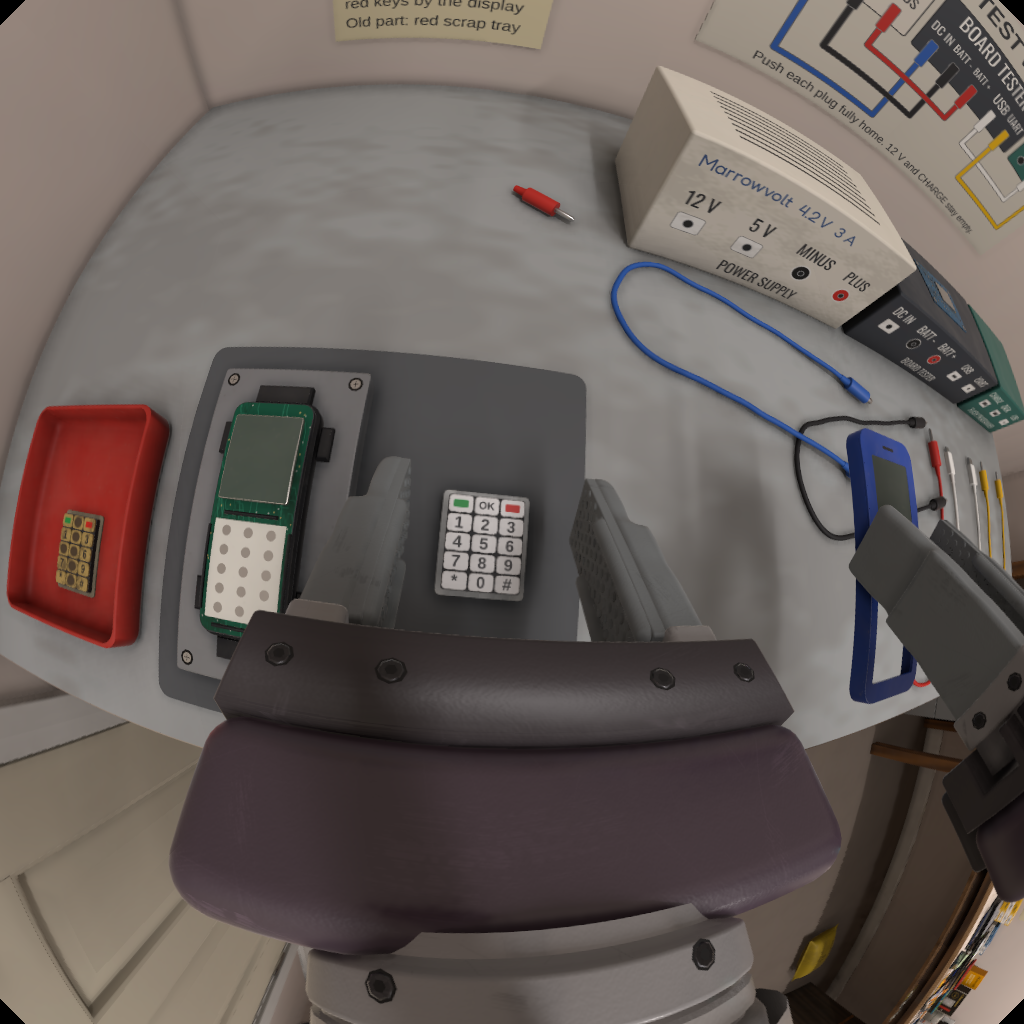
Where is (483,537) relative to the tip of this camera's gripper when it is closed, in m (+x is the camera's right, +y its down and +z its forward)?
(-0.006, 0.015, 0.035)

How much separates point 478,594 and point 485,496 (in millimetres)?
45

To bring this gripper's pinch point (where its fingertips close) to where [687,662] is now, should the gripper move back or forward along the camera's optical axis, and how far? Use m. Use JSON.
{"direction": "back", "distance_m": 0.086}

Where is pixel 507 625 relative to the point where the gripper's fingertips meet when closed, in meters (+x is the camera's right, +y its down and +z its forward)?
(0.004, 0.057, 0.043)

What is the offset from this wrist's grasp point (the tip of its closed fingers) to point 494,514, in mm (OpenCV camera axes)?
(-2, 5, 38)

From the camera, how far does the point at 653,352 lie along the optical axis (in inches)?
9.52

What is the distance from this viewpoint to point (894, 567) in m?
0.100

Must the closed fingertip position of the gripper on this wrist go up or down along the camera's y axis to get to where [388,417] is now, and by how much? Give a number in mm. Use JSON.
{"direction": "up", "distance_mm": 44}

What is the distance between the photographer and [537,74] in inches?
10.73

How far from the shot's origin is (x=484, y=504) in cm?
19.1

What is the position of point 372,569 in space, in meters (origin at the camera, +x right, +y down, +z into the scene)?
(-0.031, 0.013, 0.091)

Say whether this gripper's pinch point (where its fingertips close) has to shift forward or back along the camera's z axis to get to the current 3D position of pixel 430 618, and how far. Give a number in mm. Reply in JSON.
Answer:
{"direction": "forward", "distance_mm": 38}

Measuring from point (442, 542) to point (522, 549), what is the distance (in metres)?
0.037

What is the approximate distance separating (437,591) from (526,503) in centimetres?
5.8

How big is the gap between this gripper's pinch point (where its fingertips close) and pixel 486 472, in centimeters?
5.8

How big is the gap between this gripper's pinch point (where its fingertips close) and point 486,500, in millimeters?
39

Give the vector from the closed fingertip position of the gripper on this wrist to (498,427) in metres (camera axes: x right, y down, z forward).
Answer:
(-0.001, -0.039, 0.061)

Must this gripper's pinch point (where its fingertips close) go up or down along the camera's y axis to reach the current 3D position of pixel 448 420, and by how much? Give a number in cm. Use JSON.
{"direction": "up", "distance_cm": 4.3}

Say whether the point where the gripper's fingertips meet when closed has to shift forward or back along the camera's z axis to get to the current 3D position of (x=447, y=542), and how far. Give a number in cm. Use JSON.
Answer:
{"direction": "forward", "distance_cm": 3.2}

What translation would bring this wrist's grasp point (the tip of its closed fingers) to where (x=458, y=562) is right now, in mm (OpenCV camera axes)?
(-17, 26, 31)
